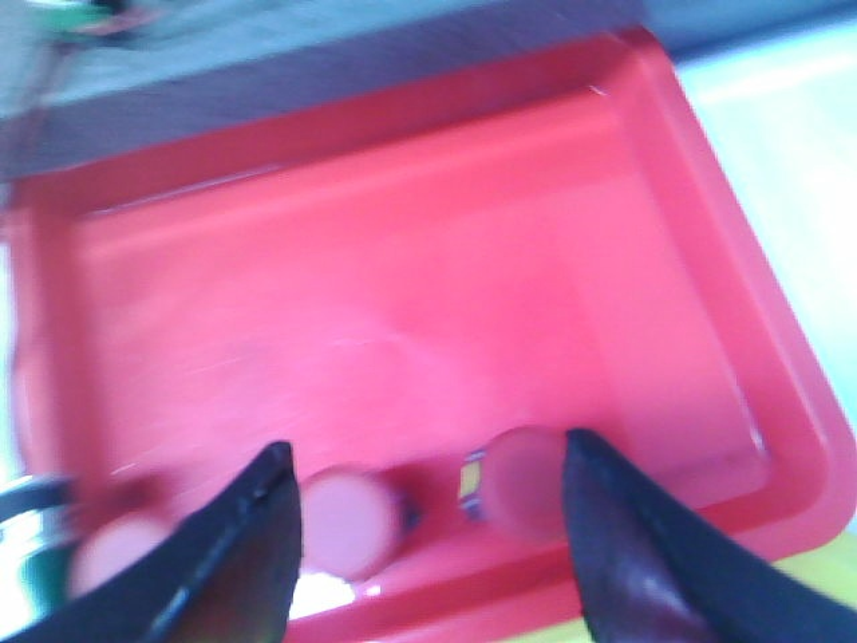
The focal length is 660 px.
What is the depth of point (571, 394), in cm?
30.2
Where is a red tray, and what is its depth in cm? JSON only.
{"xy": [384, 280], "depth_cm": 32.2}
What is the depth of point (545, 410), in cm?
30.1
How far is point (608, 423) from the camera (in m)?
0.298
